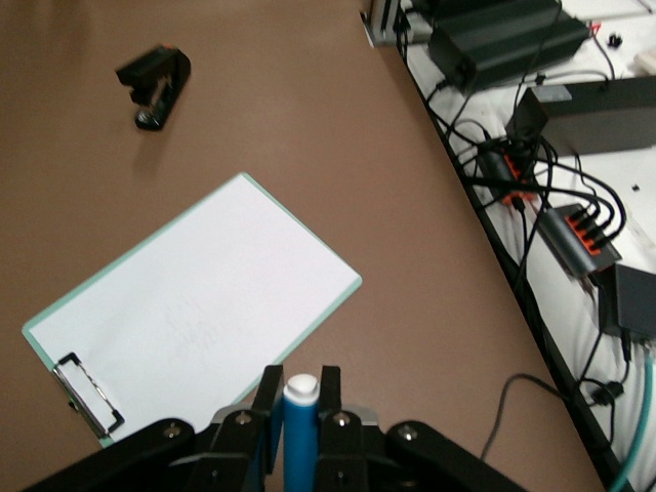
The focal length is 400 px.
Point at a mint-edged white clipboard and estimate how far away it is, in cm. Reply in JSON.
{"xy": [174, 330], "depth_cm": 42.9}
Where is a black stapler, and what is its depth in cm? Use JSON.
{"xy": [156, 76], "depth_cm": 52.4}
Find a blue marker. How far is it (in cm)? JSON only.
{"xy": [301, 388], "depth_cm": 16.3}
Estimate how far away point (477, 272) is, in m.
0.491
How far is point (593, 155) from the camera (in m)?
0.605
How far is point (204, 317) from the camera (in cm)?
43.9
